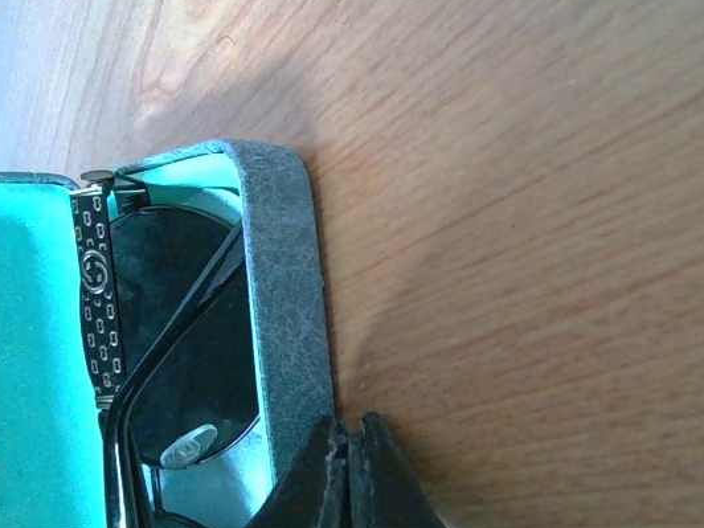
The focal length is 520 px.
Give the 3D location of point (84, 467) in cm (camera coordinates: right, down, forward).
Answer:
(-6.5, 4.9, 12.4)

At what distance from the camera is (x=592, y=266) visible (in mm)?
64

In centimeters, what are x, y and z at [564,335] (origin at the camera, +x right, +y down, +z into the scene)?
(2.8, 0.9, 6.8)

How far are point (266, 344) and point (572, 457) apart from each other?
0.049 m

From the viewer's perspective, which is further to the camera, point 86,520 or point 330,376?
point 86,520

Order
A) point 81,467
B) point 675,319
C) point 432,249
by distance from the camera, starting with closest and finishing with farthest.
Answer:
point 675,319
point 432,249
point 81,467

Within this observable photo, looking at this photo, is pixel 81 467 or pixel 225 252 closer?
pixel 225 252

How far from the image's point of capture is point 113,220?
11.4cm

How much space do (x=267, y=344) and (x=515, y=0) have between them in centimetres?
6.3

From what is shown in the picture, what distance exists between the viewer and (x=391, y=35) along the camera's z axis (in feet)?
0.262

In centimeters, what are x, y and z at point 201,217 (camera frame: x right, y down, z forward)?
(-3.1, -1.0, 10.7)

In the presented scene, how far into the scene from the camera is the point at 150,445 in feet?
0.375

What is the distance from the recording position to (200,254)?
0.353 feet

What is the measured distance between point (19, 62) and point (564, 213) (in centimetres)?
23.7

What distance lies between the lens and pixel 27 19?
19.8cm

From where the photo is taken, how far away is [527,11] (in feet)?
0.212

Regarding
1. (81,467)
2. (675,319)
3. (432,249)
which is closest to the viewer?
(675,319)

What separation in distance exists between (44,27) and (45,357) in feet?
0.439

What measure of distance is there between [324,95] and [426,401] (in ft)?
0.183

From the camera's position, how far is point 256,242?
0.087 metres

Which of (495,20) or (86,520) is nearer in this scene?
(495,20)

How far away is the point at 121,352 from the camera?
0.358ft
